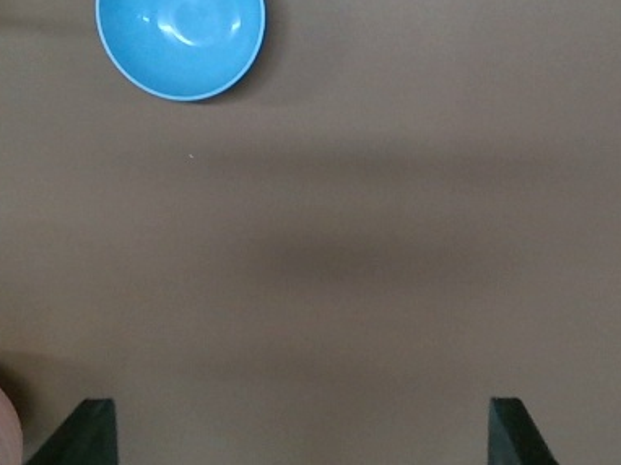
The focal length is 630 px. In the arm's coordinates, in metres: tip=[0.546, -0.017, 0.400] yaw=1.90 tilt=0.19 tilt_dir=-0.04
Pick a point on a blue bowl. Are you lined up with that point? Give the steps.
Blue bowl: pixel (179, 7)
Going straight down, the gripper lands at: (364, 122)
Error right in the image ≈ -0.157 m
Error up in the image ≈ 0.101 m
Image right, in the arm's axes = (cos(yaw), sin(yaw)) = (cos(1.90), sin(1.90)) = (-0.323, 0.946)
Image up, in the arm's axes = (-sin(yaw), cos(yaw)) = (-0.946, -0.323)
Move = error right · image right + error up · image up = -0.157 · (-0.323, 0.946) + 0.101 · (-0.946, -0.323) = (-0.045, -0.181) m
New position = tip + move = (0.546, -0.017) + (-0.045, -0.181) = (0.501, -0.198) m
Length of the move = √((-0.045)² + (-0.181)²) = 0.187 m
Lined up (within 0.02 m)? 0.187 ≥ 0.02, so no
